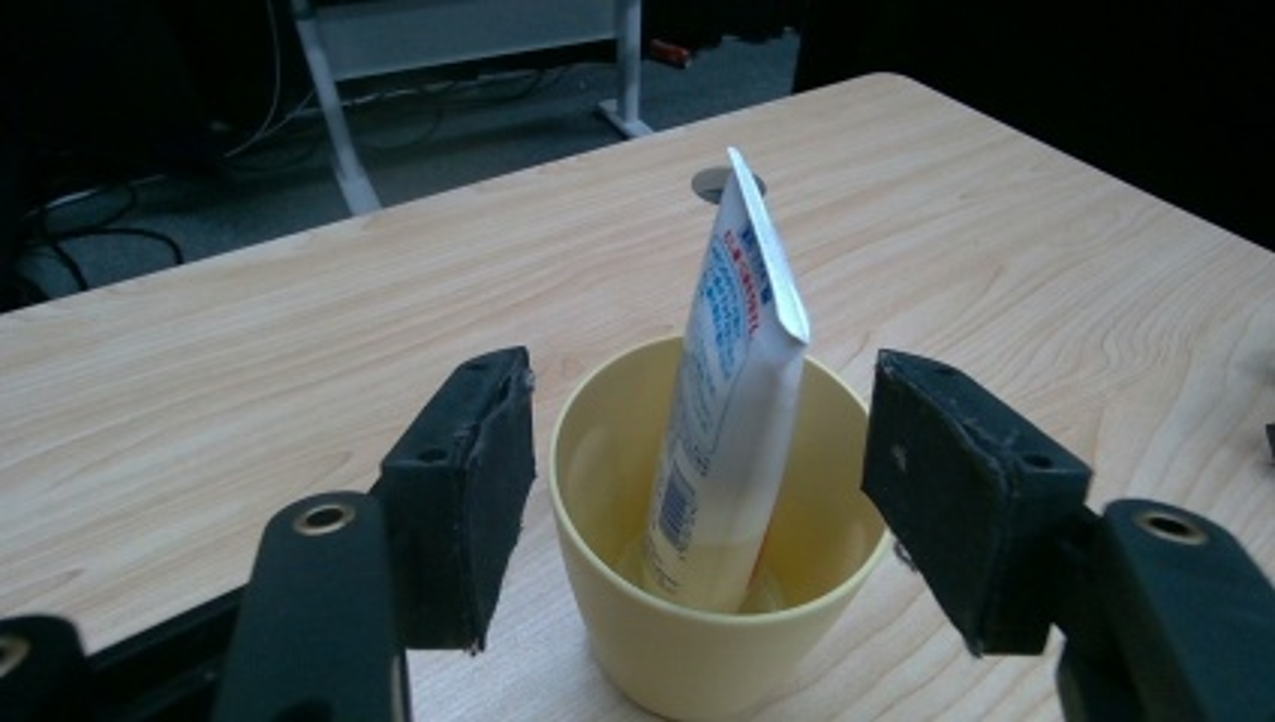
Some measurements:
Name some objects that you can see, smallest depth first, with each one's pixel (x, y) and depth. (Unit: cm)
- white tube: [723, 458]; 14.5 cm
- yellow plastic cup: [825, 536]; 19.9 cm
- red object: [663, 52]; 208.2 cm

